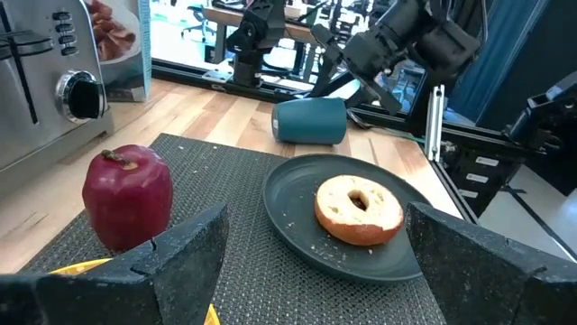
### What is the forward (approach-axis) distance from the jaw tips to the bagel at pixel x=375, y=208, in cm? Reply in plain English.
The approach-axis offset between the TCP and the bagel at pixel x=375, y=208 is 18.2 centimetres.

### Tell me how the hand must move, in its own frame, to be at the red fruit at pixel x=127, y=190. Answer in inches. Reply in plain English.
In the gripper's frame, the offset from the fingertips to the red fruit at pixel x=127, y=190 is 4.9 inches left, 1.2 inches down and 3.4 inches forward.

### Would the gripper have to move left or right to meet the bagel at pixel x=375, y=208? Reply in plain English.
The side of the gripper that the bagel at pixel x=375, y=208 is on is the right.

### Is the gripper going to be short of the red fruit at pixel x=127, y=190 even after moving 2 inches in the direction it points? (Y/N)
Y

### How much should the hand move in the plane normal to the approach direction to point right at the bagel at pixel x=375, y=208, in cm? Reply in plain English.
The sideways and vertical offset from the gripper's axis to the bagel at pixel x=375, y=208 is 7.9 centimetres right and 9.4 centimetres down.

